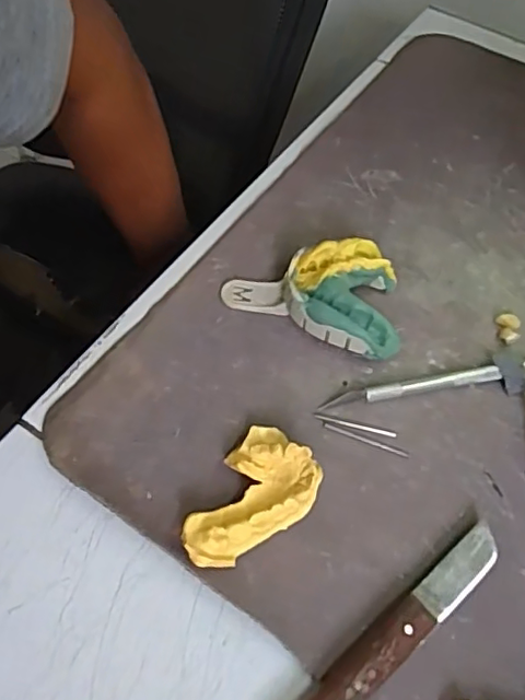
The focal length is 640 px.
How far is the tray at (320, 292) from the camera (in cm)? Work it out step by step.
Edges: (223, 284), (399, 348)
Real span ≈ 10.5 cm
Span in the image = √((399 - 223)² + (348 - 284)²) = 187 px
Distance from the camera = focal length × real span / span in the image = 640 × 10.5 / 187 = 35.9 cm
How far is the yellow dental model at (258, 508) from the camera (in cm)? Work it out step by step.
Edges: (284, 433), (196, 566)
Real span ≈ 7.3 cm
Span in the image = √((284 - 196)² + (566 - 433)²) = 159 px
Distance from the camera = focal length × real span / span in the image = 640 × 7.3 / 159 = 29.4 cm
